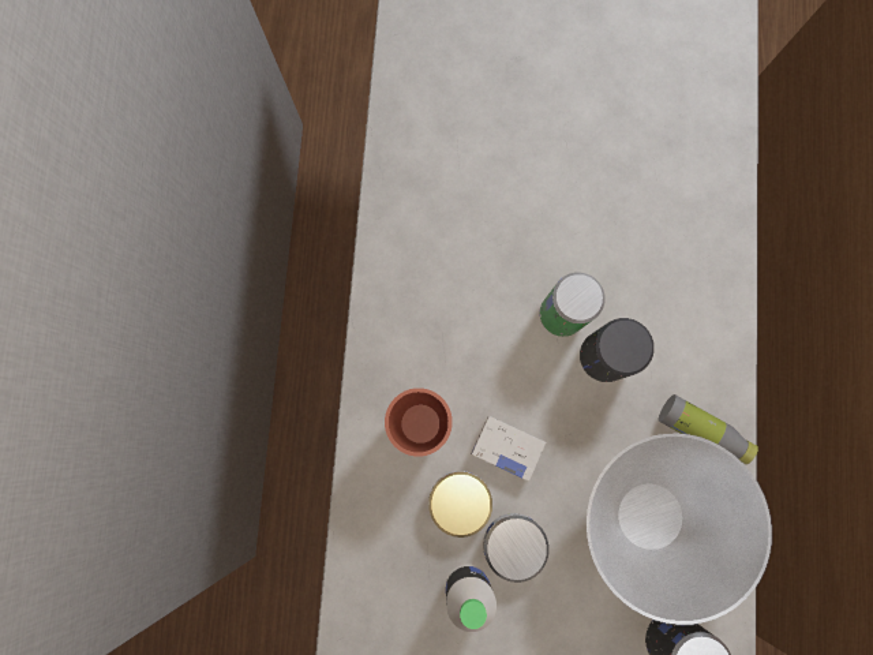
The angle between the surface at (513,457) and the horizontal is 0°.
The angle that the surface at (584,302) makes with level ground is 0°.
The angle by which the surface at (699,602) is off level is 64°.
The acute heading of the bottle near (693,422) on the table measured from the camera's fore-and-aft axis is 60°.
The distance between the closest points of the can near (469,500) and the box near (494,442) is 2.2 cm.
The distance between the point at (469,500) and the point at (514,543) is 8.1 cm.
